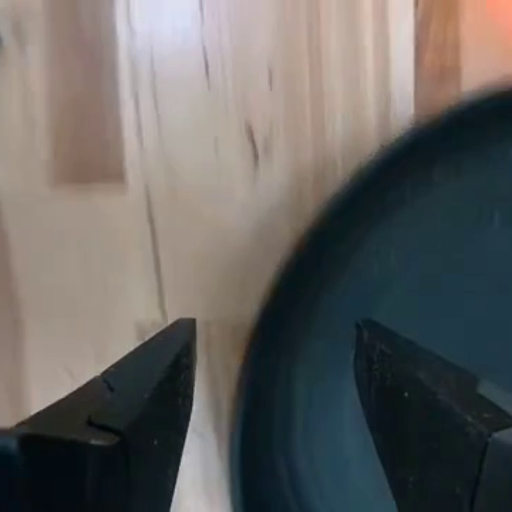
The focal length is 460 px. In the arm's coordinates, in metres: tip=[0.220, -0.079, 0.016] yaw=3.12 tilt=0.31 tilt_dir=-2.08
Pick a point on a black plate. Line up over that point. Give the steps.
Black plate: pixel (499, 241)
Where the gripper would land: (255, 312)
Gap right in the picture ≈ 0.083 m
Gap up in the picture ≈ 0.022 m
Picture right, in the arm's axes = (cos(yaw), sin(yaw)) = (cos(3.12), sin(3.12)) = (-1.000, 0.022)
Picture up, in the arm's axes = (-sin(yaw), cos(yaw)) = (-0.022, -1.000)
Move = gap right * picture right + gap up * picture up = 0.083 * (-1.000, 0.022) + 0.022 * (-0.022, -1.000) = (-0.083, -0.020) m
Target = tip + move = (0.220, -0.079) + (-0.083, -0.020) = (0.137, -0.099) m
Distance to move = sqrt((-0.083)^2 + (-0.020)^2) = 0.085 m
Lined up already (within 0.02 m)? 0.085 >= 0.02, so no
